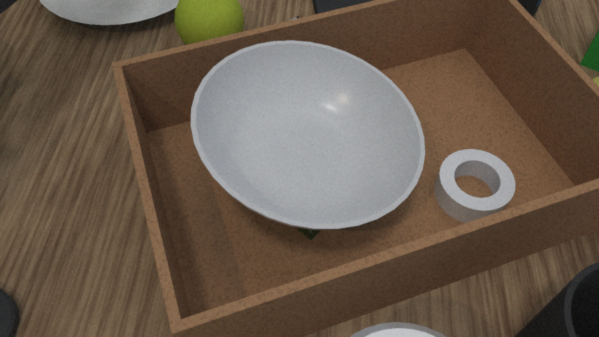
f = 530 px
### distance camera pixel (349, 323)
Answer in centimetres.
33.6 cm

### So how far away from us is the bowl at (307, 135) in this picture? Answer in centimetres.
36.8 cm

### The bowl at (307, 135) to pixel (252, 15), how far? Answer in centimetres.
19.6 cm

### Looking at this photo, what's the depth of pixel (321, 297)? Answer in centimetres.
28.9 cm

